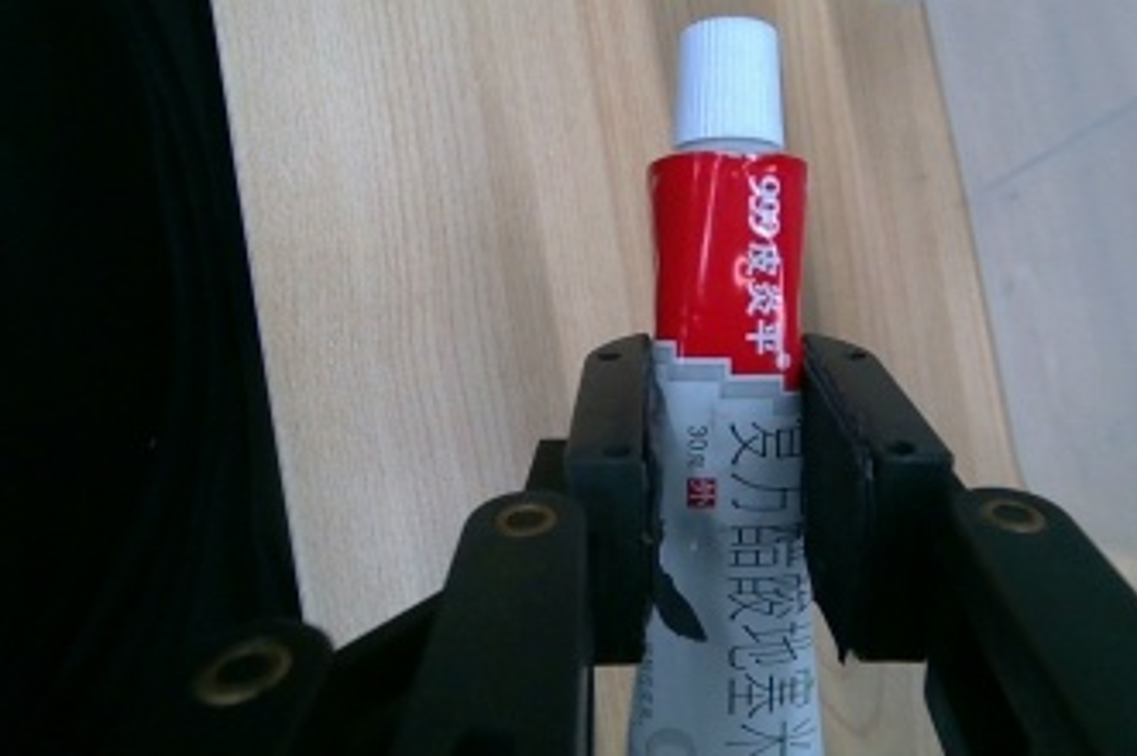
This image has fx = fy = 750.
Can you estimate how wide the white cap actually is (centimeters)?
1.2 cm
